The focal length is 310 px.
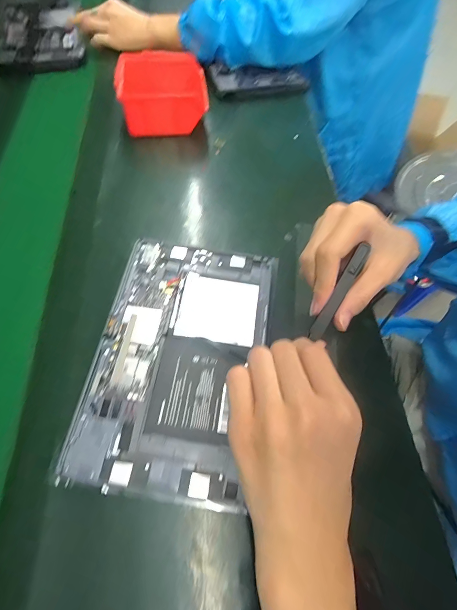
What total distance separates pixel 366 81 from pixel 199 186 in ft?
1.804

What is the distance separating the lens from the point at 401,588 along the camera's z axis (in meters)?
0.300

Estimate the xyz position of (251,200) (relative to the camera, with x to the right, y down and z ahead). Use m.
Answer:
(0.035, -0.156, 0.458)

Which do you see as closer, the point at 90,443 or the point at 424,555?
the point at 90,443

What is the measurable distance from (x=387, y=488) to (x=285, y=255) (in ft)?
1.020

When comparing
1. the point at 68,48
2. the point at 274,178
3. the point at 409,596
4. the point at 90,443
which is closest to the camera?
the point at 90,443

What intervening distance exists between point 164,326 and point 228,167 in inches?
12.11

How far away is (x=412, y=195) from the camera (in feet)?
2.889

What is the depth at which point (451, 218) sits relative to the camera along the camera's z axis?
0.320 m

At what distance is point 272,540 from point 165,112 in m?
0.538

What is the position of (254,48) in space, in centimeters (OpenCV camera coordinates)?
(4.7, -46.0, 55.2)

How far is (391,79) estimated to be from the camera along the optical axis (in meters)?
0.750

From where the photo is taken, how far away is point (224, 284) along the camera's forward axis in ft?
1.163

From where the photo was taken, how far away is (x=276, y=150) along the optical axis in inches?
20.28

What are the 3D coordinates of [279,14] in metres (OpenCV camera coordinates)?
(0.085, -0.489, 0.519)

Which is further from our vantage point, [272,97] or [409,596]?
[272,97]

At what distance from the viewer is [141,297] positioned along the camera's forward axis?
1.114 feet

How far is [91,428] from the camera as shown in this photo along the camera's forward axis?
27.5 cm

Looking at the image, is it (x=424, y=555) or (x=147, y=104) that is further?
(x=147, y=104)

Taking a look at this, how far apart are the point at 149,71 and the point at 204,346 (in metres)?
0.455

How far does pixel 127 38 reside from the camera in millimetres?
603

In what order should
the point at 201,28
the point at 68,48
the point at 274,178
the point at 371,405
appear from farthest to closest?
the point at 68,48 > the point at 201,28 > the point at 274,178 > the point at 371,405

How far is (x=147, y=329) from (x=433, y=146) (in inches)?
56.63
